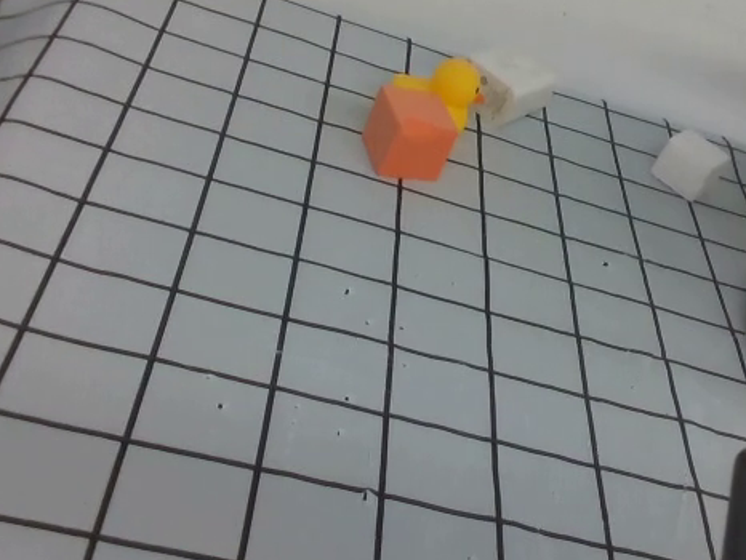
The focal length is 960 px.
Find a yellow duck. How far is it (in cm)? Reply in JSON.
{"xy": [455, 80], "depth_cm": 58.3}
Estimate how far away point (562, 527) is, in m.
0.399
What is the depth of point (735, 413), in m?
0.500
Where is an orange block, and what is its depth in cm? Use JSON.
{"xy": [409, 132], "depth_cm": 52.3}
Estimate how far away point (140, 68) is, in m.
0.541
